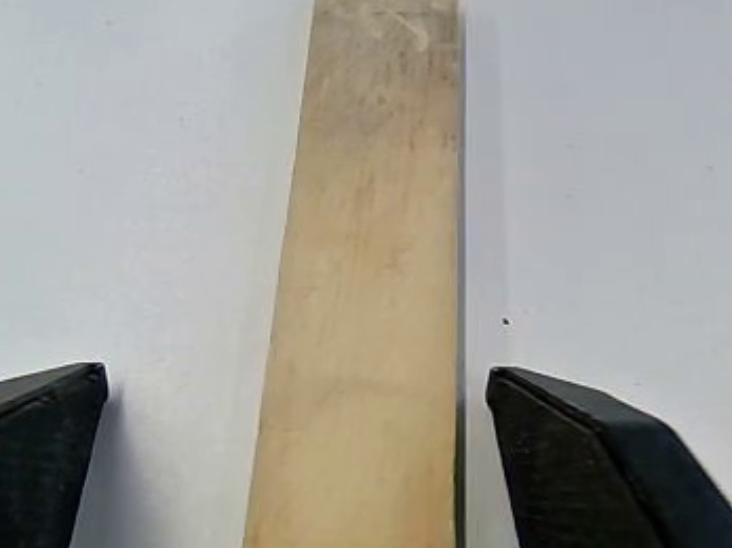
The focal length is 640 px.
**Range to pixel (309, 121)?
(a) 222 millimetres
(b) 109 millimetres
(c) 155 millimetres**
(b)

**What's the camera depth reading for pixel (325, 64)?
(a) 114 millimetres
(b) 54 millimetres**
(a)

**What's the camera's distance to pixel (157, 418)?
(a) 91 millimetres
(b) 57 millimetres**
(a)

**How far from the camera would you say pixel (190, 492) is?
(a) 87 millimetres
(b) 909 millimetres
(c) 189 millimetres
(d) 415 millimetres**
(a)

**Depth reading at pixel (178, 479)?
(a) 87 millimetres
(b) 47 millimetres**
(a)

